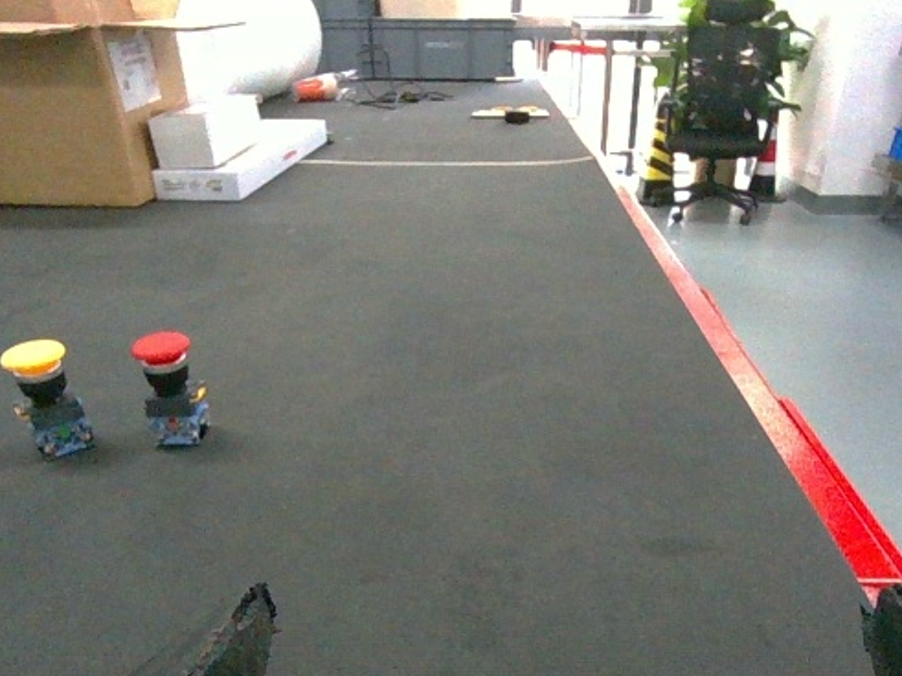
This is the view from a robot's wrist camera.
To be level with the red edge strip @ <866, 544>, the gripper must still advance 29.1 cm.
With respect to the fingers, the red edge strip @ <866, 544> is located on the right.
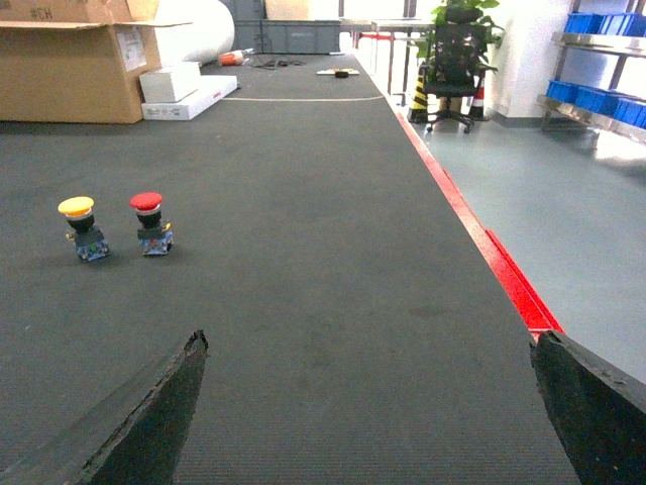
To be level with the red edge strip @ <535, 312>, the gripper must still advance 28.4 cm.
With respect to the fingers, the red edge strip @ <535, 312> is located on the right.
